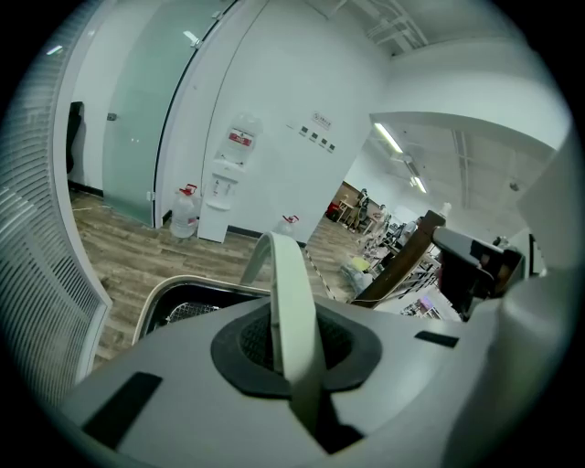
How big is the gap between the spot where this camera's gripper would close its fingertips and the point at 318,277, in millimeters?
1725

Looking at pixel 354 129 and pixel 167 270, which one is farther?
pixel 354 129

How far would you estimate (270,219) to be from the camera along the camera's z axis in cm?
173.4

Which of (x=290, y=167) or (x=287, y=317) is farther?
(x=290, y=167)

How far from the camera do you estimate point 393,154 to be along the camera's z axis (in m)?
3.295

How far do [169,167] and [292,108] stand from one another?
4.273ft

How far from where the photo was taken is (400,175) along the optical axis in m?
4.061

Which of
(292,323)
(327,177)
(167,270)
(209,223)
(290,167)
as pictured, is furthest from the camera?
(327,177)

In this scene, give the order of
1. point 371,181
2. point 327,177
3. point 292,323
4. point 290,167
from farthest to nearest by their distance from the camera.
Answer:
point 371,181
point 327,177
point 290,167
point 292,323

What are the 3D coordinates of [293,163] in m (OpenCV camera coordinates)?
(0.025, -0.755, 1.424)

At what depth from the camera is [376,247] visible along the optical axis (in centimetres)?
225.2

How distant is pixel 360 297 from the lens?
100.7 centimetres

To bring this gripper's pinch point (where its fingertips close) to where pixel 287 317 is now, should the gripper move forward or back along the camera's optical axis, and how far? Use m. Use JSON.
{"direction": "back", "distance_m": 0.038}

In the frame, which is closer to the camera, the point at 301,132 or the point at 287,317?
the point at 287,317

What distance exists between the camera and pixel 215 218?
1.238m

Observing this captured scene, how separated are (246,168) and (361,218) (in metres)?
3.955

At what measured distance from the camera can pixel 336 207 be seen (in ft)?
14.224

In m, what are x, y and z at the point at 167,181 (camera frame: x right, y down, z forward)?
(-1.169, -0.475, 0.999)

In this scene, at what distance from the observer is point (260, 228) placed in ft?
5.818

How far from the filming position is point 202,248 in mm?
1236

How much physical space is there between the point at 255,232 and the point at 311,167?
1068 millimetres

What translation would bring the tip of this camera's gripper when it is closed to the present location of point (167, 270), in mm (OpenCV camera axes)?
(-995, 254, 749)

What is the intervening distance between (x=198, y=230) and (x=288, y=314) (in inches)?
59.73

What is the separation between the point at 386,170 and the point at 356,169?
1380 millimetres

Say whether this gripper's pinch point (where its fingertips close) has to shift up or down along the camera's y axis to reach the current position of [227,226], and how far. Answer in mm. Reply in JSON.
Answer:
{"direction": "up", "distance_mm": 109}

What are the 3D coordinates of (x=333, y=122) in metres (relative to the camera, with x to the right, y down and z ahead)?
(0.462, -1.212, 1.266)

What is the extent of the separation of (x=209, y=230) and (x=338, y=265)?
77.23 inches
